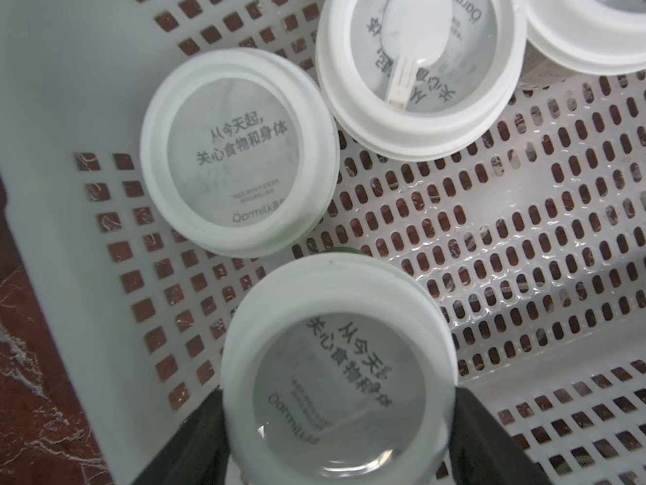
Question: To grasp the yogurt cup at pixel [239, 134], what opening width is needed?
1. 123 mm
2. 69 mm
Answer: 2

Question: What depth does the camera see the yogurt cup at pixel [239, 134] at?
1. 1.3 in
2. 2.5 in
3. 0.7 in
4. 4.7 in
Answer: 4

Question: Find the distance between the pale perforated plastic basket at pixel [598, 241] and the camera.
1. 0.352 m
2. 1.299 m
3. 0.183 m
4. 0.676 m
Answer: 3

